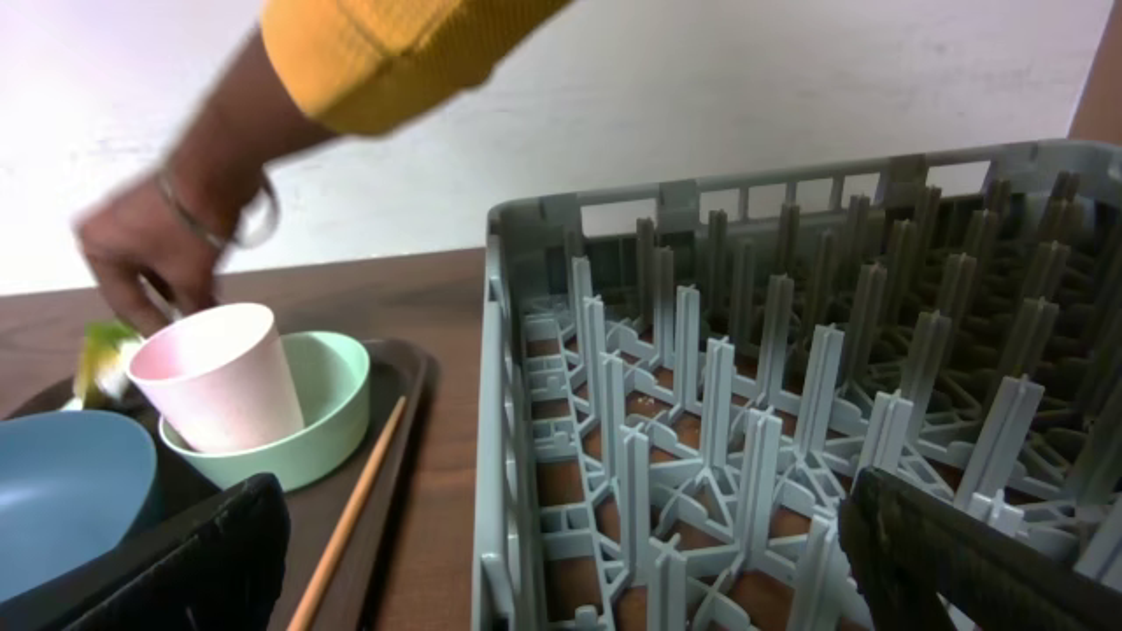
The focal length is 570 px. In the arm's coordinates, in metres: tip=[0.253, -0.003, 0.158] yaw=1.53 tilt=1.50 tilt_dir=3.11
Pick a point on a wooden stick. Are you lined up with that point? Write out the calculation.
Wooden stick: at (318, 586)
Spot straight below the gripper: below the picture
Offset right in the picture ≈ -0.139 m
Offset up in the picture ≈ 0.114 m
Picture right, in the arm's axes = (cos(yaw), sin(yaw)) = (cos(1.53), sin(1.53)) = (0.041, 0.999)
Picture up, in the arm's axes = (-sin(yaw), cos(yaw)) = (-0.999, 0.041)
Move = offset right × picture right + offset up × picture up = -0.139 × (0.041, 0.999) + 0.114 × (-0.999, 0.041) = (-0.120, -0.134) m
New position = tip + move = (0.253, -0.003) + (-0.120, -0.134) = (0.133, -0.137) m
Distance to move = √((-0.120)² + (-0.134)²) = 0.180 m
Lined up (within 0.02 m)? 0.180 ≥ 0.02, so no
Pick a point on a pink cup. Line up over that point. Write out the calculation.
Pink cup: at (213, 375)
Spot straight below the gripper: below the picture
Offset right in the picture ≈ -0.198 m
Offset up in the picture ≈ 0.186 m
Picture right, in the arm's axes = (cos(yaw), sin(yaw)) = (cos(1.53), sin(1.53)) = (0.041, 0.999)
Picture up, in the arm's axes = (-sin(yaw), cos(yaw)) = (-0.999, 0.041)
Move = offset right × picture right + offset up × picture up = -0.198 × (0.041, 0.999) + 0.186 × (-0.999, 0.041) = (-0.194, -0.190) m
New position = tip + move = (0.253, -0.003) + (-0.194, -0.190) = (0.059, -0.193) m
Distance to move = √((-0.194)² + (-0.190)²) = 0.272 m
Lined up before moving (within 0.02 m)? 0.272 ≥ 0.02, so no
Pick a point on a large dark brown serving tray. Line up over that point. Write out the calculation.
Large dark brown serving tray: at (404, 368)
Spot straight below the gripper: below the picture
Offset right in the picture ≈ -0.136 m
Offset up in the picture ≈ 0.294 m
Picture right, in the arm's axes = (cos(yaw), sin(yaw)) = (cos(1.53), sin(1.53)) = (0.041, 0.999)
Picture up, in the arm's axes = (-sin(yaw), cos(yaw)) = (-0.999, 0.041)
Move = offset right × picture right + offset up × picture up = -0.136 × (0.041, 0.999) + 0.294 × (-0.999, 0.041) = (-0.299, -0.124) m
New position = tip + move = (0.253, -0.003) + (-0.299, -0.124) = (-0.046, -0.127) m
Distance to move = √((-0.299)² + (-0.124)²) = 0.324 m
Lined up before moving (within 0.02 m)? 0.324 ≥ 0.02, so no
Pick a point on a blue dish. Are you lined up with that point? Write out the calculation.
Blue dish: at (76, 454)
Spot straight below the gripper: below the picture
Offset right in the picture ≈ -0.307 m
Offset up in the picture ≈ 0.190 m
Picture right, in the arm's axes = (cos(yaw), sin(yaw)) = (cos(1.53), sin(1.53)) = (0.041, 0.999)
Picture up, in the arm's axes = (-sin(yaw), cos(yaw)) = (-0.999, 0.041)
Move = offset right × picture right + offset up × picture up = -0.307 × (0.041, 0.999) + 0.190 × (-0.999, 0.041) = (-0.202, -0.299) m
New position = tip + move = (0.253, -0.003) + (-0.202, -0.299) = (0.051, -0.302) m
Distance to move = √((-0.202)² + (-0.299)²) = 0.361 m
Lined up (within 0.02 m)? 0.361 ≥ 0.02, so no
